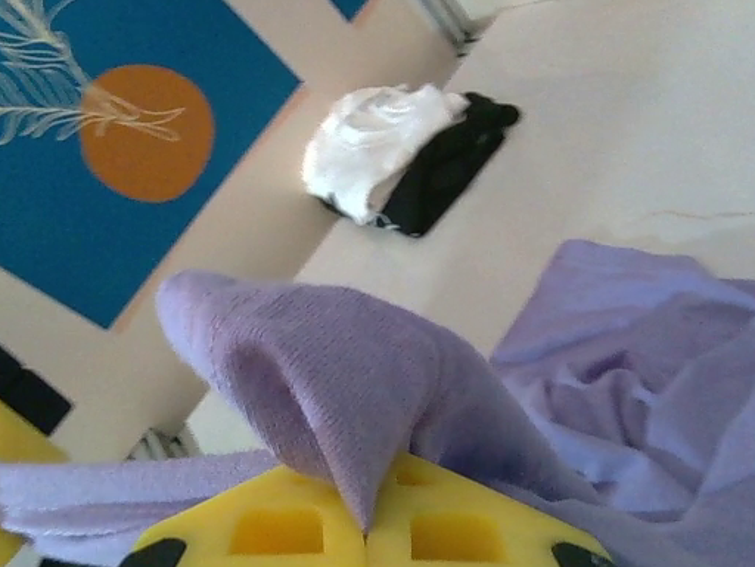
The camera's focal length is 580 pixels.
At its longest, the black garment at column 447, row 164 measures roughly 17.9 cm.
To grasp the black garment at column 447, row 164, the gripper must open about 6.2 cm.
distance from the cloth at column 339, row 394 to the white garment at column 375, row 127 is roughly 66.6 cm
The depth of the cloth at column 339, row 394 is 6.8 cm.
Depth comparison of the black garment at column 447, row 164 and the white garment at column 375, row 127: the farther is the white garment.
